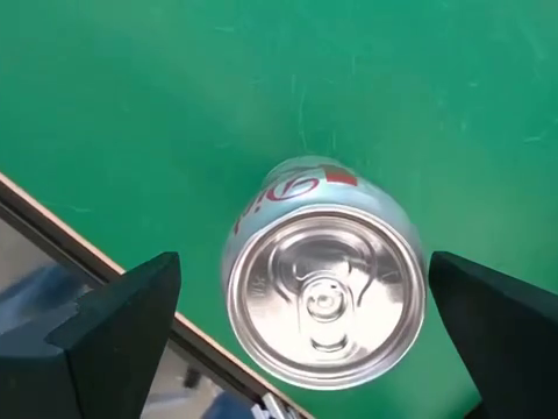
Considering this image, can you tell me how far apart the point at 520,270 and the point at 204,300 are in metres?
0.20

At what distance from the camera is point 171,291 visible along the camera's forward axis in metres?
0.10

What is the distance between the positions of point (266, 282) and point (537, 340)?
0.07 m

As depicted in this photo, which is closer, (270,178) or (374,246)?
(374,246)

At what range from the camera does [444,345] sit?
0.25m

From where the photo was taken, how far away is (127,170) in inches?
9.31

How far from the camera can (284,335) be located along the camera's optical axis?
0.369ft

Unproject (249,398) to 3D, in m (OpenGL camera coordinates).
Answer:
(-0.021, -0.134, -0.267)

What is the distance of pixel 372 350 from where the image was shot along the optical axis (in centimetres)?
11.1

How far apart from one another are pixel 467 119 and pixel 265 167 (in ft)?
0.39

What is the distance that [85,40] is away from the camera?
221mm

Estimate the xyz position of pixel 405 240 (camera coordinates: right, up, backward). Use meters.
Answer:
(0.035, -0.008, -0.104)

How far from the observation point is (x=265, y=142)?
0.23 m

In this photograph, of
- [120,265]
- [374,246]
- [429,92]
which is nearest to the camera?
[374,246]

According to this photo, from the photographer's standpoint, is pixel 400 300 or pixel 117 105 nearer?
pixel 400 300

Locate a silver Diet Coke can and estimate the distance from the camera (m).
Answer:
(324, 295), 0.109 m

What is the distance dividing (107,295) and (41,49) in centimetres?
21.3

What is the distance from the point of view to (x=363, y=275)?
0.354 ft
